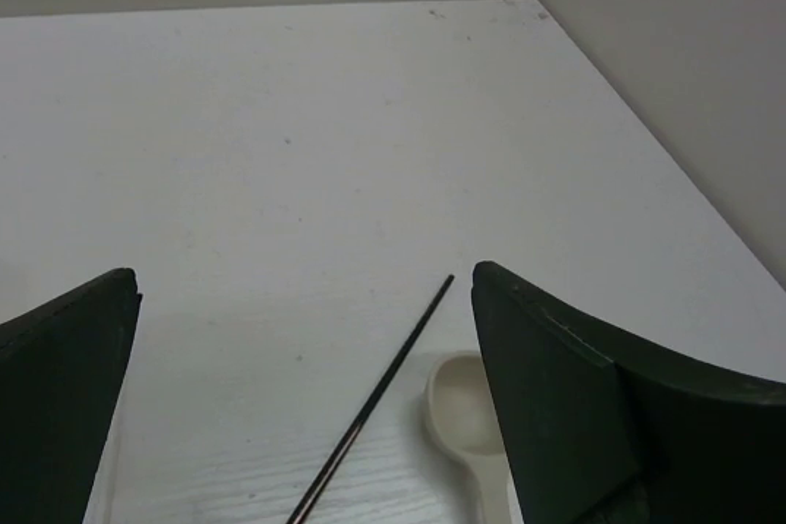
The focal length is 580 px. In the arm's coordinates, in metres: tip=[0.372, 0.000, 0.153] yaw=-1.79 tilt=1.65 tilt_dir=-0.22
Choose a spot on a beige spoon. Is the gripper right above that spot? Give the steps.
Beige spoon: pixel (463, 429)
Spot straight below the gripper: (295, 460)
Error right in the picture ≈ 0.073 m
Error up in the picture ≈ 0.014 m
Picture right, in the arm's axes = (cos(yaw), sin(yaw)) = (cos(-1.79), sin(-1.79)) = (-0.217, -0.976)
Picture up, in the arm's axes = (-sin(yaw), cos(yaw)) = (0.976, -0.217)
Move = error right × picture right + error up × picture up = 0.073 × (-0.217, -0.976) + 0.014 × (0.976, -0.217) = (-0.002, -0.074) m
Goal = tip + move = (0.372, 0.000) + (-0.002, -0.074) = (0.370, -0.074) m
Length of the move = √((-0.002)² + (-0.074)²) = 0.074 m
Lined up (within 0.02 m)? 0.074 ≥ 0.02, so no
